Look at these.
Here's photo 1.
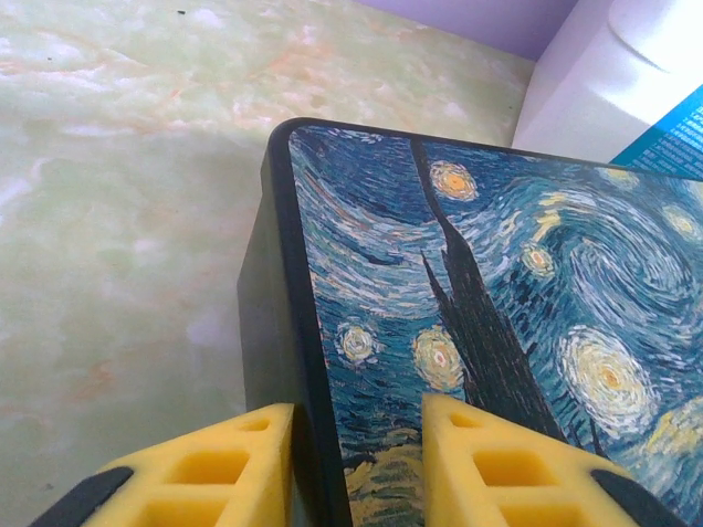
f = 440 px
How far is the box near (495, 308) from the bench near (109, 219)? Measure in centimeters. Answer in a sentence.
The actual distance between the box near (495, 308) and the bench near (109, 219) is close to 15.2 cm.

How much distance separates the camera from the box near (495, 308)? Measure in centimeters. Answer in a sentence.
The camera sees the box near (495, 308) at a depth of 11.4 cm.

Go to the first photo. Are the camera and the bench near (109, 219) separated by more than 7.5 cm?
yes

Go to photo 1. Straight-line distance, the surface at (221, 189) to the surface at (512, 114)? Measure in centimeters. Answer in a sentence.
The straight-line distance between the surface at (221, 189) and the surface at (512, 114) is 23.6 cm.

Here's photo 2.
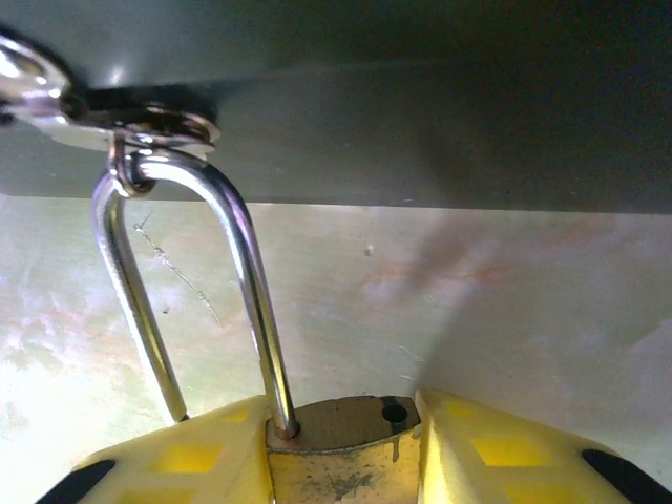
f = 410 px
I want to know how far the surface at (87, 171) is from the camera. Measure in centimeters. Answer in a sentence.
The range from the camera to the surface at (87, 171) is 9.8 cm.

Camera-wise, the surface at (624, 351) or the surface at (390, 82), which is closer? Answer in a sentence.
Of the surface at (624, 351) and the surface at (390, 82), the shallower in depth is the surface at (390, 82).

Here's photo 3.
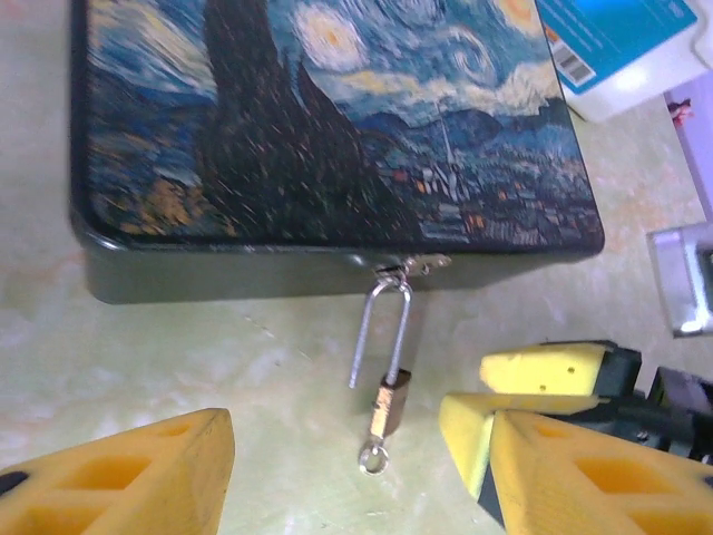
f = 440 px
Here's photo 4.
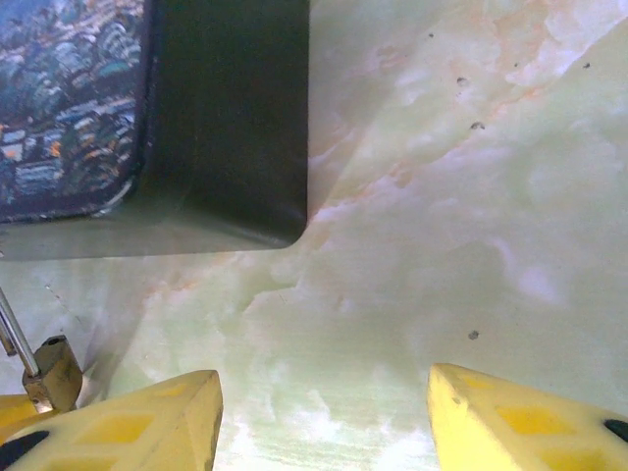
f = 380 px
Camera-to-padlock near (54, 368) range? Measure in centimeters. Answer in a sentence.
From where the picture was taken, the padlock near (54, 368) is about 16.7 cm away.

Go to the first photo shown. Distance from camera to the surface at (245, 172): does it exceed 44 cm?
no

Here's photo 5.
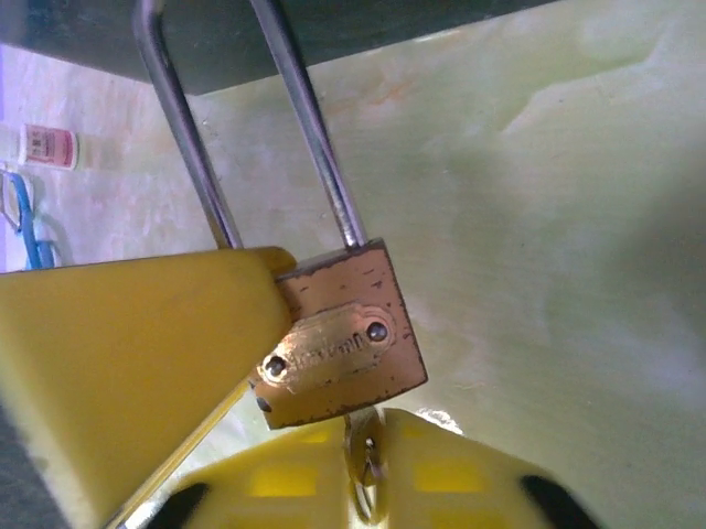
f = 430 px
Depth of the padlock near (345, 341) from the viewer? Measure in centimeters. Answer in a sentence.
The padlock near (345, 341) has a depth from the camera of 7.2 cm.

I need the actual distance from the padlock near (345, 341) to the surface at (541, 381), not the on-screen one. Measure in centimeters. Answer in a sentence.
Measured in 3D, the distance from the padlock near (345, 341) to the surface at (541, 381) is 4.2 cm.

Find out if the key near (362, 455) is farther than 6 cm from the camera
yes

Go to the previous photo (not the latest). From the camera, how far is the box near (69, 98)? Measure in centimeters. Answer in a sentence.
The box near (69, 98) sits 8.8 cm from the camera.

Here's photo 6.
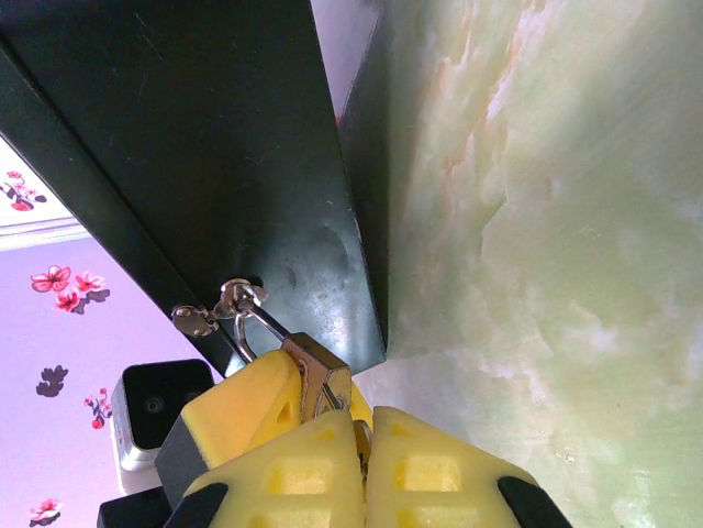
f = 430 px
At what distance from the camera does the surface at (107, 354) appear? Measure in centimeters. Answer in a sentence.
The camera sees the surface at (107, 354) at a depth of 79.4 cm.

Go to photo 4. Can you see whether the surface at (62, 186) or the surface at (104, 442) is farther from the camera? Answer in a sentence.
Of the pair the surface at (62, 186) and the surface at (104, 442), the one farther out is the surface at (62, 186).

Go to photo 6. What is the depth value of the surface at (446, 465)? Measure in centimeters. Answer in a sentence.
The surface at (446, 465) is at a depth of 7.0 cm.

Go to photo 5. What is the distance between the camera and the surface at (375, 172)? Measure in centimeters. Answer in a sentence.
The surface at (375, 172) lies at roughly 11.4 cm from the camera.

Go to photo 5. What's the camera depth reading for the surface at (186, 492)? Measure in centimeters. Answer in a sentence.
Relative to the camera, the surface at (186, 492) sits at a depth of 6.2 cm.

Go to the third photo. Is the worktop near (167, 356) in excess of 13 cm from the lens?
yes

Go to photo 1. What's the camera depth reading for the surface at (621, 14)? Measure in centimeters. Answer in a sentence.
The surface at (621, 14) sits 22.5 cm from the camera.

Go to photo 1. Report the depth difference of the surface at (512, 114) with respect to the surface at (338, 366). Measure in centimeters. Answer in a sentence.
Along the optical axis, the surface at (512, 114) is offset behind the surface at (338, 366) by 23.7 cm.

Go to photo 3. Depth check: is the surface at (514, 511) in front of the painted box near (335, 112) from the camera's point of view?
yes

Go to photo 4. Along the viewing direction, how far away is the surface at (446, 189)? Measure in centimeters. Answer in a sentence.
From the lens, the surface at (446, 189) is about 13.5 cm away.

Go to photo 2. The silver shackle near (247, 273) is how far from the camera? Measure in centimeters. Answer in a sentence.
Measured from the camera, the silver shackle near (247, 273) is 6.3 cm away.

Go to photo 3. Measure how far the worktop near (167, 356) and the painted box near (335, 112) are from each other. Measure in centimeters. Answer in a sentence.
The real-world distance between the worktop near (167, 356) and the painted box near (335, 112) is approximately 12.6 cm.

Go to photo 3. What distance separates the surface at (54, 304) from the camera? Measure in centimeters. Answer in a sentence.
The camera is separated from the surface at (54, 304) by 17.6 cm.

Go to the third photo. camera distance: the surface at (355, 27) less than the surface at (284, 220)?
no

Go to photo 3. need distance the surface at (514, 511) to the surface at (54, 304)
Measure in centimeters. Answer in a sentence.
Measured point to point, the surface at (514, 511) and the surface at (54, 304) are 18.2 cm apart.

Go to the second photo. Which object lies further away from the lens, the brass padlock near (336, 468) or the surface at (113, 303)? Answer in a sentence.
Between the brass padlock near (336, 468) and the surface at (113, 303), the greater distance from the camera belongs to the surface at (113, 303).

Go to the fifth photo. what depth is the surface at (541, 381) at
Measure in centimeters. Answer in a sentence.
Along the camera's viewing axis, the surface at (541, 381) is 8.5 cm out.

